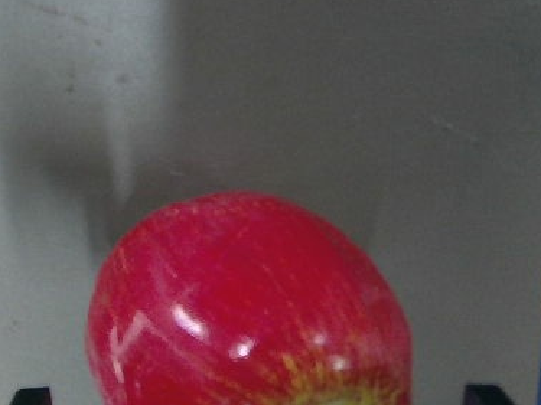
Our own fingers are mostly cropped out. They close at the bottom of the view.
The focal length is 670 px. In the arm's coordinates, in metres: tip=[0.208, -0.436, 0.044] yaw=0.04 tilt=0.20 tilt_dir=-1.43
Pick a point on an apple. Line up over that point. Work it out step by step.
Apple: at (248, 336)
Spot straight below the gripper: (260, 394)
Offset right in the picture: about -0.004 m
Offset up in the picture: about 0.024 m
Picture right, in the arm's axes = (cos(yaw), sin(yaw)) = (cos(0.04), sin(0.04)) = (0.999, 0.040)
Picture up, in the arm's axes = (-sin(yaw), cos(yaw)) = (-0.040, 0.999)
Move = offset right * picture right + offset up * picture up = -0.004 * (0.999, 0.040) + 0.024 * (-0.040, 0.999) = (-0.005, 0.024) m
Goal = tip + move = (0.208, -0.436) + (-0.005, 0.024) = (0.203, -0.412) m
Distance to move = sqrt((-0.005)^2 + 0.024^2) = 0.025 m
Lined up to begin with (within 0.02 m)? 0.025 >= 0.02, so no
